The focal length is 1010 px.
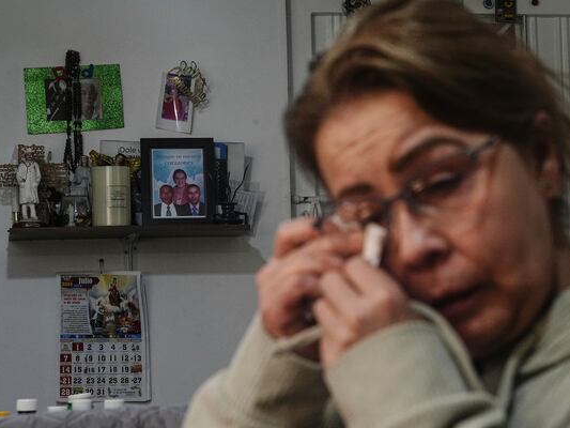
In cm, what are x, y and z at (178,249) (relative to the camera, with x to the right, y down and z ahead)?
(-40, 13, 374)

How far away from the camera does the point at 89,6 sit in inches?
149

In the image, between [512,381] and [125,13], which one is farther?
[125,13]

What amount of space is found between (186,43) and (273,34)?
1.08 feet

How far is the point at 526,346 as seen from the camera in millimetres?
753

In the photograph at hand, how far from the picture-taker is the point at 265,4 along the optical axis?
12.5 feet

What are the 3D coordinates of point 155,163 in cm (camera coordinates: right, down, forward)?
(-47, -18, 364)

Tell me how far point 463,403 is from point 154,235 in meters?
3.15

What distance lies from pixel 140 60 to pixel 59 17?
1.12 ft

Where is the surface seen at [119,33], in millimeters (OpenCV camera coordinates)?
(-622, -676, 3777)

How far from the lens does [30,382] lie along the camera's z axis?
3.67 meters

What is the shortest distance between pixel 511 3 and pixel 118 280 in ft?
5.96

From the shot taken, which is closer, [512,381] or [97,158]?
[512,381]

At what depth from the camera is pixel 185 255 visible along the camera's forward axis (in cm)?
374

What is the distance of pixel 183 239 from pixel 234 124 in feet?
1.54

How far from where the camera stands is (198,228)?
355cm

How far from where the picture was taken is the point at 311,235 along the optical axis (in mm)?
828

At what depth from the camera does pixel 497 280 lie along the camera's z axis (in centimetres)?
73

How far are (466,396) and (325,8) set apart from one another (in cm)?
330

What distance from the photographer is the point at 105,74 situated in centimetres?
375
